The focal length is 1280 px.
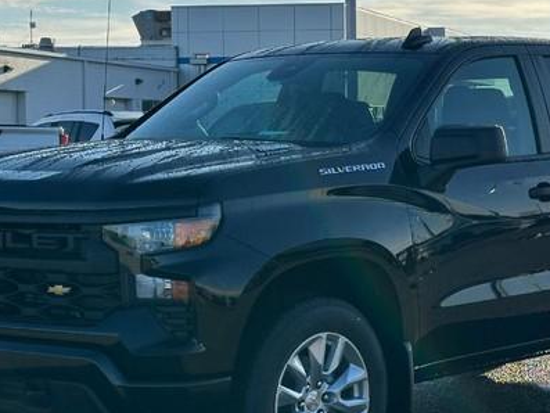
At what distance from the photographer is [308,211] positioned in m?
5.12

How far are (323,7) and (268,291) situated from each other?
52042 mm

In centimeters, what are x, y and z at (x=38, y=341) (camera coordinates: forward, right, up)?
(488, -89, -51)

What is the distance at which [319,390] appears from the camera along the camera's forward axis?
5.25 metres

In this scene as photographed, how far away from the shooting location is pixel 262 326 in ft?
16.7

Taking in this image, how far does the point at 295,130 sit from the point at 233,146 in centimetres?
38

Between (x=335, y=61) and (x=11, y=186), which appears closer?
(x=11, y=186)

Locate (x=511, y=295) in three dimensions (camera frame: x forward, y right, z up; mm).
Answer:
(5948, 1111, -419)

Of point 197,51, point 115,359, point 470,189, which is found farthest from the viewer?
point 197,51

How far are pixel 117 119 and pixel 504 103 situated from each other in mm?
13612

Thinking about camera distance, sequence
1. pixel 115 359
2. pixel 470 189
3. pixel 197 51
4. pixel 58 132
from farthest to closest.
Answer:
pixel 197 51 > pixel 58 132 > pixel 470 189 > pixel 115 359

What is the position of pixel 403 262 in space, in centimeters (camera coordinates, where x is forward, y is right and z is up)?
(543, 55, -24)

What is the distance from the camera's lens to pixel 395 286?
17.8 feet

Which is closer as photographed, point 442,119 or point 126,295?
point 126,295

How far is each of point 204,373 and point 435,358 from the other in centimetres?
137

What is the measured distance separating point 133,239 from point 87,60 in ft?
135

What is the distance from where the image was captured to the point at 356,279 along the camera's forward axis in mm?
5418

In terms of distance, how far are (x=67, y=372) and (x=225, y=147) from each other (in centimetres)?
135

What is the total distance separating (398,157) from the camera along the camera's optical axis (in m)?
5.56

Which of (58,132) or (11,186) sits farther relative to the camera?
(58,132)

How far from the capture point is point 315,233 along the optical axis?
201 inches

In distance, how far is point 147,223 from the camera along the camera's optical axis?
4792mm

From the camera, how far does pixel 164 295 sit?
477 centimetres
